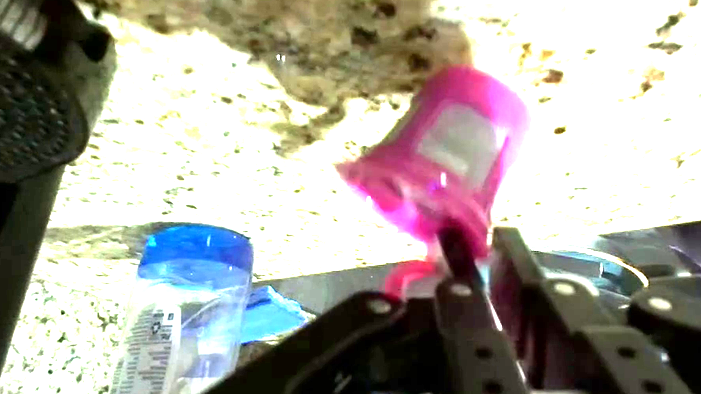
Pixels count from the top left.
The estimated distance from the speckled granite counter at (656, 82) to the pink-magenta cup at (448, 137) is 7.8 centimetres.
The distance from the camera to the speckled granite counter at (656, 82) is 18.5 centimetres.
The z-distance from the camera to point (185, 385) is 31.2 centimetres.
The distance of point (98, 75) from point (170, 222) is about 18.3 centimetres.
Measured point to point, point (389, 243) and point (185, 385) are 13.7 centimetres apart.
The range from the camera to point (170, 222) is 35.2 centimetres.
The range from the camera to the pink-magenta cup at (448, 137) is 16.3 centimetres.
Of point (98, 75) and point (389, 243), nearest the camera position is point (98, 75).
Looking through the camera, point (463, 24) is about 17.3 centimetres away.
